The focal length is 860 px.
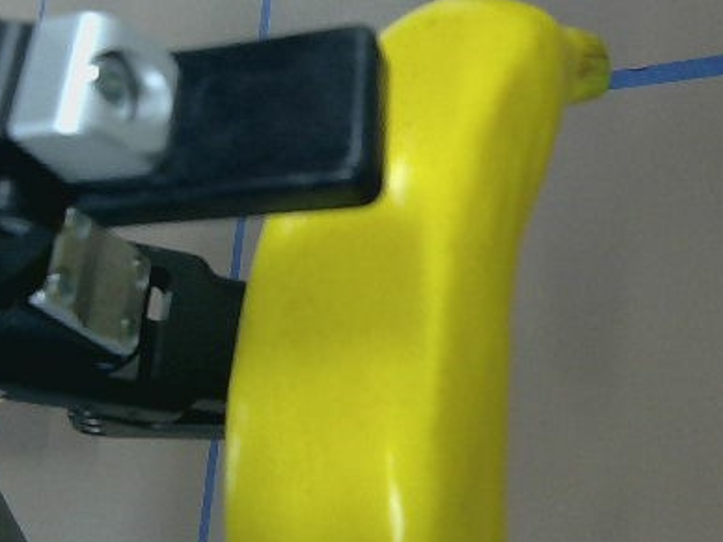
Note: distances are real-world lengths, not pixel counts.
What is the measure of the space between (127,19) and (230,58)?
0.767 meters

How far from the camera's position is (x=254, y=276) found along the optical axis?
12.4cm

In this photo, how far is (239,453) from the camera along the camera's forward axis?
0.118 meters

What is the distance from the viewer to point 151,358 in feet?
0.590

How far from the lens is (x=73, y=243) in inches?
5.80

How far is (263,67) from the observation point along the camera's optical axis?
93 mm

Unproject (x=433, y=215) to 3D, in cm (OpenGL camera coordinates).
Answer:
(1.0, 0.8, -11.5)

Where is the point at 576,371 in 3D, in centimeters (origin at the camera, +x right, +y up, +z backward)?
(10.8, -5.0, -44.6)

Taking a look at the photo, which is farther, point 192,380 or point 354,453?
point 192,380

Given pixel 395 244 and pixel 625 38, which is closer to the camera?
pixel 395 244

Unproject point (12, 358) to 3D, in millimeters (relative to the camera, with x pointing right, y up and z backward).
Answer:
(-66, -17, -160)

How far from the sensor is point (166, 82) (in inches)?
3.62

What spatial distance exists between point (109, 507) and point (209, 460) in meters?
0.139

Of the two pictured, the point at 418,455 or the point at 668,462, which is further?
the point at 668,462

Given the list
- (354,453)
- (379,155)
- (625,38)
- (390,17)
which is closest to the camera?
(379,155)

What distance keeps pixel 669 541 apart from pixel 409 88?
34.4 cm

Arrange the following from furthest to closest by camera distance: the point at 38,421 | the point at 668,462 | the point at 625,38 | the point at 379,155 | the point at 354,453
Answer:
1. the point at 38,421
2. the point at 625,38
3. the point at 668,462
4. the point at 354,453
5. the point at 379,155

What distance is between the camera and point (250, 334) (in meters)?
0.121

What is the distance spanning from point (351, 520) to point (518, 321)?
1.224 ft

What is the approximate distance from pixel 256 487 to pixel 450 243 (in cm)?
4.1

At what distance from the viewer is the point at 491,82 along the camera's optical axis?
0.123m

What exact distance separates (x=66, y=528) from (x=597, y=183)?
556mm

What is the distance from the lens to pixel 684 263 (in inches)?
16.35
